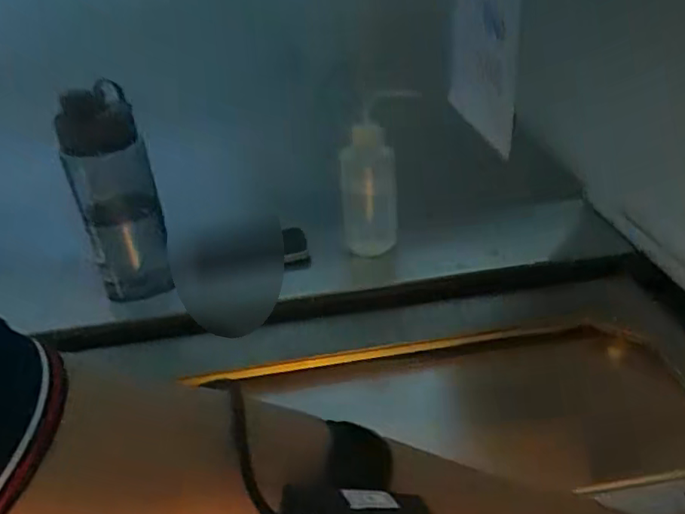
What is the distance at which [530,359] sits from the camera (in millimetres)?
697

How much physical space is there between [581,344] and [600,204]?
0.29 m

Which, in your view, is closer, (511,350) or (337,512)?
(337,512)

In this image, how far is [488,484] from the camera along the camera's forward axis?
353 millimetres

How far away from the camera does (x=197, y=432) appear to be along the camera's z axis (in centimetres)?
28.4

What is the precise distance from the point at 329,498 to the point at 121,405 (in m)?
0.11

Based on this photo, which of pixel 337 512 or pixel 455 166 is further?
pixel 455 166

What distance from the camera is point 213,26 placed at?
0.69 m

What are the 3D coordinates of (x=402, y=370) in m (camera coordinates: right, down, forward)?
(0.072, 0.134, 0.691)

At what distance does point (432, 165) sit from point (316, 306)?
290mm

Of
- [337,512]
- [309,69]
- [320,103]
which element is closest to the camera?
[337,512]

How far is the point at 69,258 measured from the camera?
0.72 metres

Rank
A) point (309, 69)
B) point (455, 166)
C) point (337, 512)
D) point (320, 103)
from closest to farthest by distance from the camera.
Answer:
point (337, 512)
point (309, 69)
point (320, 103)
point (455, 166)

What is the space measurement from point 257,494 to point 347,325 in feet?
1.49

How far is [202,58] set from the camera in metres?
0.75

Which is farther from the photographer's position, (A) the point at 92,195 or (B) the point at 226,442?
(A) the point at 92,195

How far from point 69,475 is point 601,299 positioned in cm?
60.6

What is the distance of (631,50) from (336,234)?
0.47 m

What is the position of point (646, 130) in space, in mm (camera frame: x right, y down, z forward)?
(389, -162, 727)

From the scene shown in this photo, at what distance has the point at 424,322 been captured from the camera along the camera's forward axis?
2.327 feet

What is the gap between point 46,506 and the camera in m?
0.27

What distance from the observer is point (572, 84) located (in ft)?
1.99

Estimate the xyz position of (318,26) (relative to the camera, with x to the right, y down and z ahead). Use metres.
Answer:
(-0.022, -0.209, 0.537)
